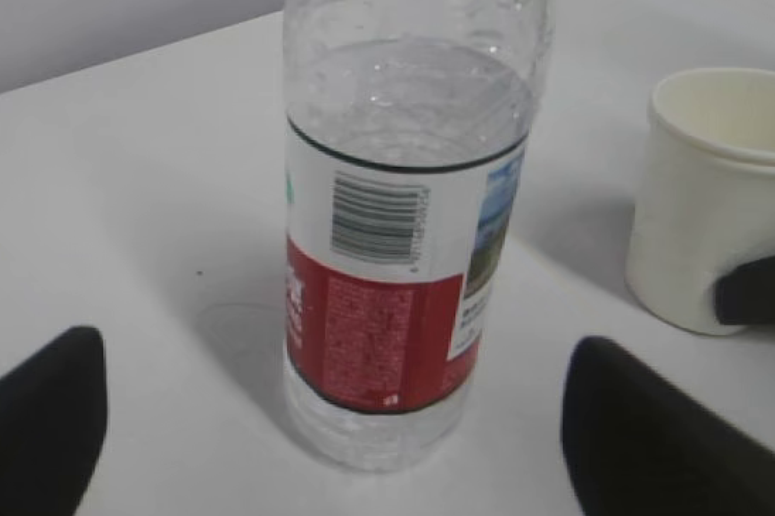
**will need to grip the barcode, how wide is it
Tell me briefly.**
It's about 0.022 meters across.

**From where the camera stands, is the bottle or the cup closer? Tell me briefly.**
The bottle is the nearer one.

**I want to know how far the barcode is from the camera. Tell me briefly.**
It's about 0.162 meters away.

